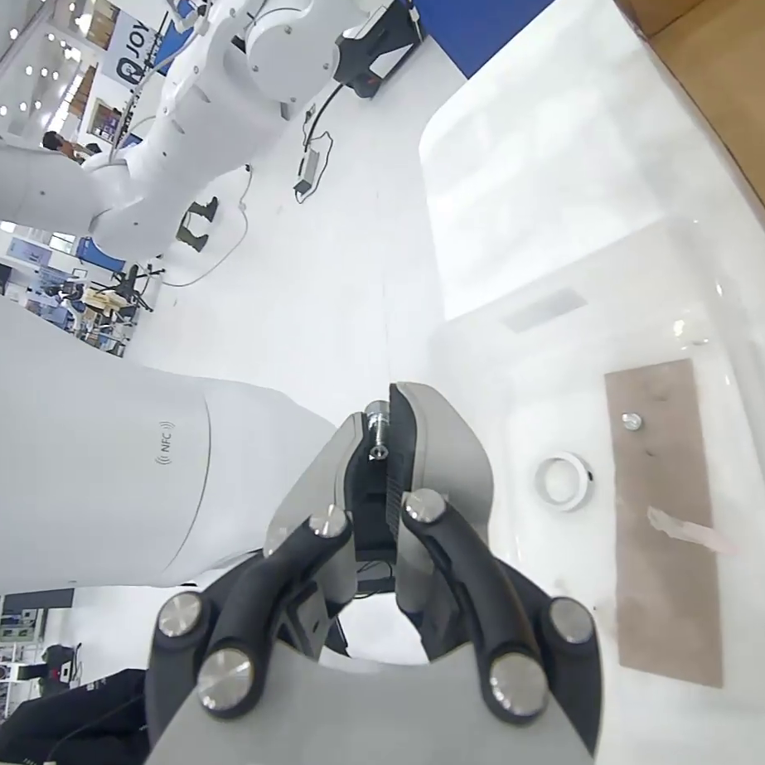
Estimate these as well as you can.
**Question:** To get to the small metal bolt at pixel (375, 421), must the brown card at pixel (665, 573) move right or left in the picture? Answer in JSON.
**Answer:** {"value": "left"}

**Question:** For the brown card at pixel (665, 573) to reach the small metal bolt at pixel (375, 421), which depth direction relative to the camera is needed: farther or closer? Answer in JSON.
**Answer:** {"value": "closer"}

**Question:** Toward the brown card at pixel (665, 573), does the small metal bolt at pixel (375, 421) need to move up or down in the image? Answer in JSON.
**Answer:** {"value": "down"}

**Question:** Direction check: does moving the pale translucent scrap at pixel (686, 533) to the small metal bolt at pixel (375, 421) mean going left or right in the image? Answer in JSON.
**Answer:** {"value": "left"}

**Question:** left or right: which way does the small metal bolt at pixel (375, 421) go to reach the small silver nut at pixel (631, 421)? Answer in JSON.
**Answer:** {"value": "right"}

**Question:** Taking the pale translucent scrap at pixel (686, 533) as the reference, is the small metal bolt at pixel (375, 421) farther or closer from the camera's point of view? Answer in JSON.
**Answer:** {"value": "closer"}

